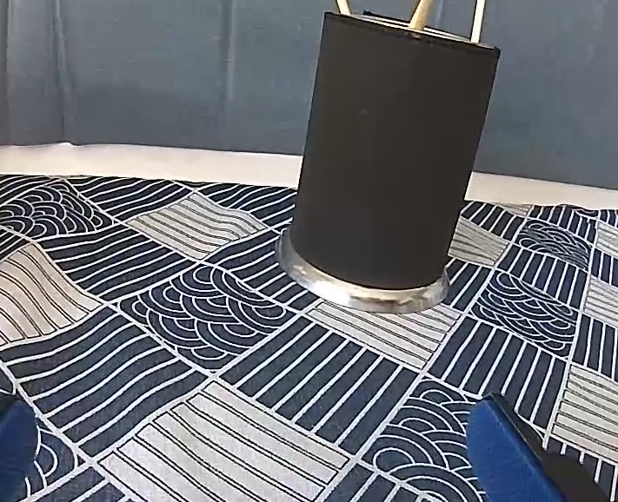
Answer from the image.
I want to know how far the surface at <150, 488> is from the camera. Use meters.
Estimated at 0.179 m.

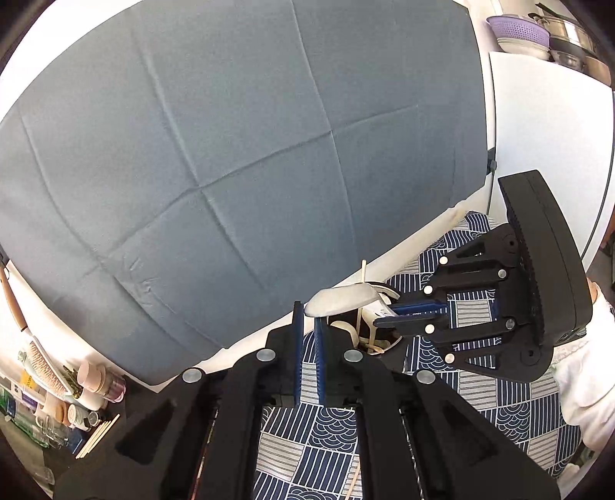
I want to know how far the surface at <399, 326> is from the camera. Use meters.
Estimated at 0.166 m.

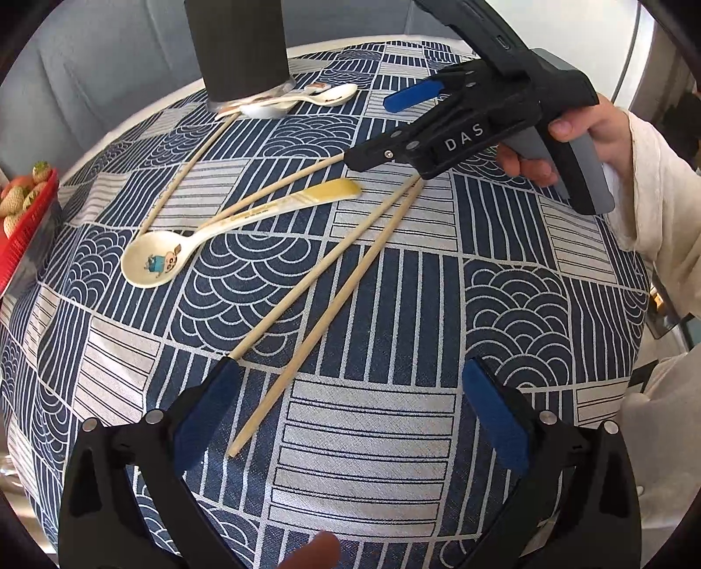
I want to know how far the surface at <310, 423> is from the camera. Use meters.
Estimated at 0.101 m.

